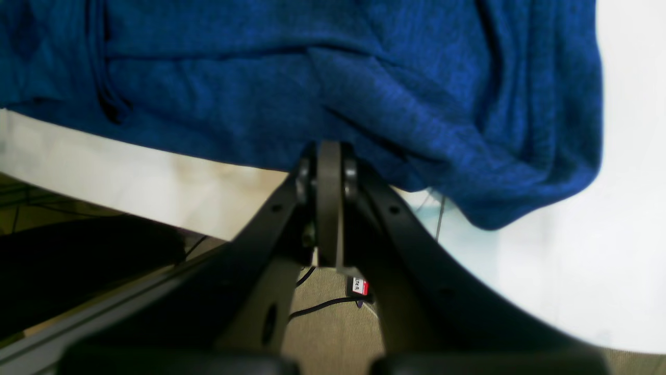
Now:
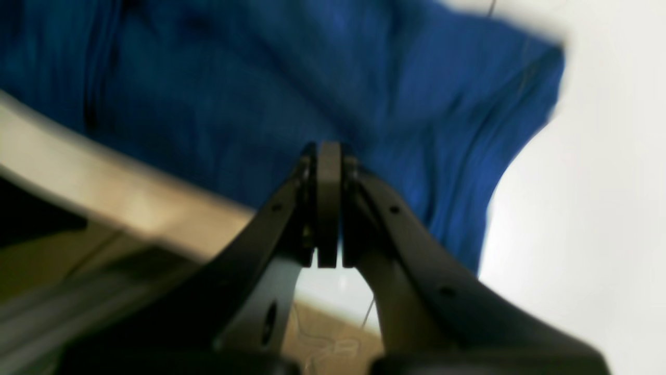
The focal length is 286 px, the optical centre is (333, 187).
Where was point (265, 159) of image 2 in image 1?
[265, 114]
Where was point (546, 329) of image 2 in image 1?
on the gripper
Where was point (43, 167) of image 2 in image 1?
[92, 183]
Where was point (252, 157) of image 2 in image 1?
[252, 117]
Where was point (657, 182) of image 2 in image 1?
out of view
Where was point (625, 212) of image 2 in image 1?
out of view
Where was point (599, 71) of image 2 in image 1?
out of view
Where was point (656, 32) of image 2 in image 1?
out of view
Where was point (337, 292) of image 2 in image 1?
hidden
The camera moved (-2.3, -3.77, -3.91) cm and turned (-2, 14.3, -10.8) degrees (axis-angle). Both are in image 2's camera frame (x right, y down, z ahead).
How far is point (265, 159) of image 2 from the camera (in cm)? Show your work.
Match in image 1: (265, 114)
Lens distortion: small
Without the rotation = (265, 114) rotated by (2, -14.3, 10.8) degrees = (200, 76)
Shift in y = 76 - 159 = -83 px
Pixels from centre = 76 - 187 = -111 px
Depth = (focal length · move down - pixels from centre · move ahead) / shift = (286 · (-3.77) - (-111) · (-3.91)) / (-83) = (-1078.22 - 434.01) / (-83) = -1512.23 / (-83) = 18.2 cm
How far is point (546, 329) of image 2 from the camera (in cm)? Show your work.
Match in image 1: it moves with the camera, so can't triangulate
Estimated depth ≈ 4.8 cm
